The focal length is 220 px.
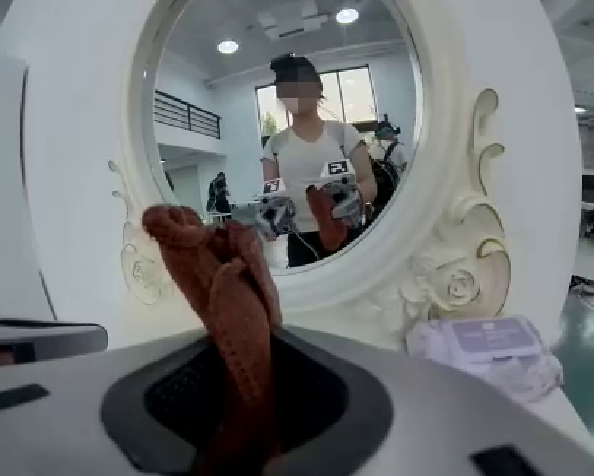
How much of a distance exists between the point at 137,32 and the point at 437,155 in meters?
0.51

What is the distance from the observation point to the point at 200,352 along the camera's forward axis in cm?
7.5

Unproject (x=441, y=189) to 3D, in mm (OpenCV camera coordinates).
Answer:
(162, -50, 227)

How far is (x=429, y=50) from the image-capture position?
18.6 centimetres

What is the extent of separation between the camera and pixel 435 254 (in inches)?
9.83

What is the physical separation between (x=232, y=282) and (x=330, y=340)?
0.157 ft

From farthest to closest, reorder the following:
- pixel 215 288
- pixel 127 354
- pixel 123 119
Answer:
pixel 123 119, pixel 215 288, pixel 127 354

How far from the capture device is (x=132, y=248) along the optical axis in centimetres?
35.7

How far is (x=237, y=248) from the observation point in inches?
3.90

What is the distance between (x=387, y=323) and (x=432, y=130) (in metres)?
0.24

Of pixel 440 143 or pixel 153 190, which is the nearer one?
pixel 440 143

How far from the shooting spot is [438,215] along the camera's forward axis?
23.6 cm

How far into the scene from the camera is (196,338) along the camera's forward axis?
3.34 inches

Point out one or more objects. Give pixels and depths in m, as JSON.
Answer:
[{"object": "dark red cloth", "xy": [224, 307], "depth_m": 0.086}]

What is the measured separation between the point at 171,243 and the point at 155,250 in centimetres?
32.0

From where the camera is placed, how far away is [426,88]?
0.21 m

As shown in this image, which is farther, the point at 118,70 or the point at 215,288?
the point at 118,70

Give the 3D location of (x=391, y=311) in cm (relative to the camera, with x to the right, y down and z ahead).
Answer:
(12.4, 9.6, 28.1)
